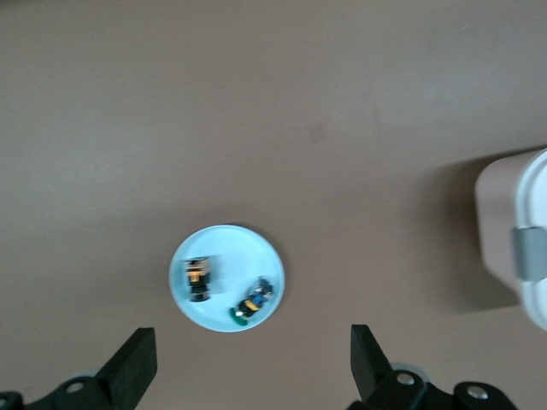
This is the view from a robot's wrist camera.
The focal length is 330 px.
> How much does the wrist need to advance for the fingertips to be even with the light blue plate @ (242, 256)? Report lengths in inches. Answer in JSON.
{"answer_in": 14.9}
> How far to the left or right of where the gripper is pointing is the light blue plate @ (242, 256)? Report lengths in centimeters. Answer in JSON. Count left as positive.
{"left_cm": 4.6}
